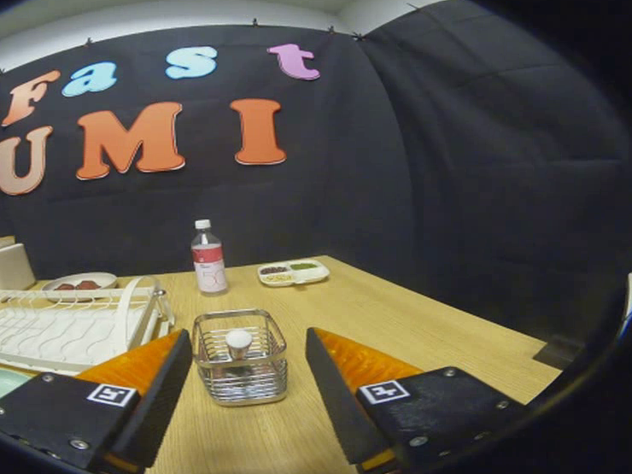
(1) Which is closer to where the photo was taken from, the white dish near (79, 283) or the black cloth wall near (453, 176)? Reply in plain English.
Solution: Looks like the white dish.
(2) how far away is the shallow divided tray near (292, 271) from the camera in this shot
Roughly is fine. Reply in plain English.
Solution: About 64 centimeters.
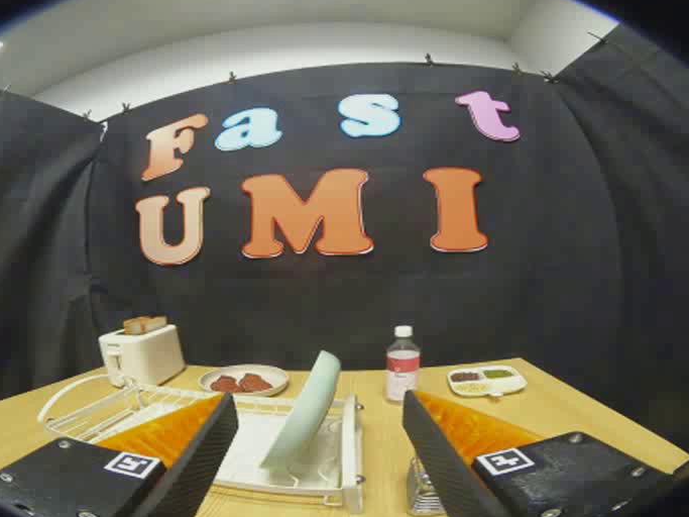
(3) Which is closer to where the photo was taken from, the plate near (302, 411) or the dish rack near (256, 434)? Reply in plain English.
Solution: Looks like the plate.
(4) how far away is point (500, 454) from the camera in this shot
Roughly is fine. Reply in plain English.
Solution: About 7 centimeters.
